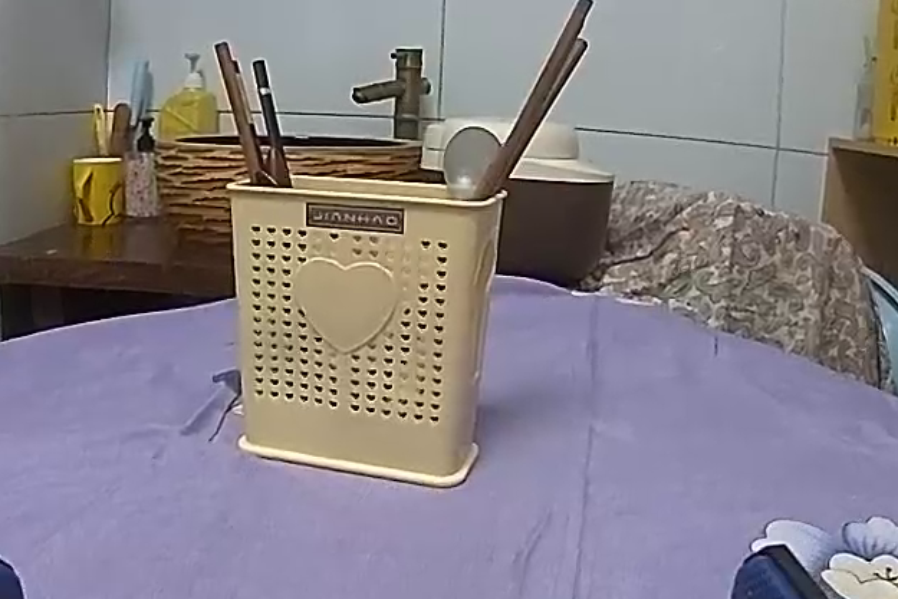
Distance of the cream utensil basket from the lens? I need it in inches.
17.9 in

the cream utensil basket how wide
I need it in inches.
5.3 in

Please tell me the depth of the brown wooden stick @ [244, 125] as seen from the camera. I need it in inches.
19.4 in

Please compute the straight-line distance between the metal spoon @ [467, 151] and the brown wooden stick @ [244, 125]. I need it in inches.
5.0 in

